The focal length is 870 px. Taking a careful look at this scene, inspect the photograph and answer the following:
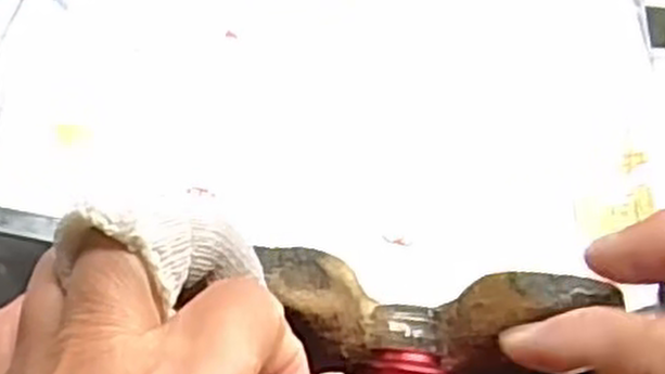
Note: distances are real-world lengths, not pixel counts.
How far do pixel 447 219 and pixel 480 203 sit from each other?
0.016 meters

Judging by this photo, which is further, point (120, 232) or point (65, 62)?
point (65, 62)

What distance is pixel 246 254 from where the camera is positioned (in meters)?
0.233

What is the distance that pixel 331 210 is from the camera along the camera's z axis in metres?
0.374

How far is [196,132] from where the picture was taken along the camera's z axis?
1.277ft

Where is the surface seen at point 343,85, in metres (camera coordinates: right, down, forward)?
(0.004, -0.049, 0.421)

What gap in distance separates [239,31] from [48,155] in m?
0.119

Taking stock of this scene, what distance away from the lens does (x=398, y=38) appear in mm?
445

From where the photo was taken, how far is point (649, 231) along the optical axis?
22.8 cm

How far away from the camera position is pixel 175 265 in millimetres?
205

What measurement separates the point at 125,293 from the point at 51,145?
0.197 metres

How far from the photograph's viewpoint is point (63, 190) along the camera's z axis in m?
0.356

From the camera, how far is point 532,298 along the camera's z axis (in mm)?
259

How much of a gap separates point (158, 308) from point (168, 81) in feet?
0.736

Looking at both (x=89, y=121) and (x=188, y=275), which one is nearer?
(x=188, y=275)

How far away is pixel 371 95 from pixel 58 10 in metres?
0.161

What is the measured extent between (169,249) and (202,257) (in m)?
0.015

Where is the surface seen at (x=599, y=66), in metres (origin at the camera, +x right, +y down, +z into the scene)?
(0.126, -0.058, 0.434)

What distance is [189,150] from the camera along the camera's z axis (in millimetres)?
382

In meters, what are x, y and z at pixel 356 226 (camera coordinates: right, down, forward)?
(0.009, 0.016, 0.371)
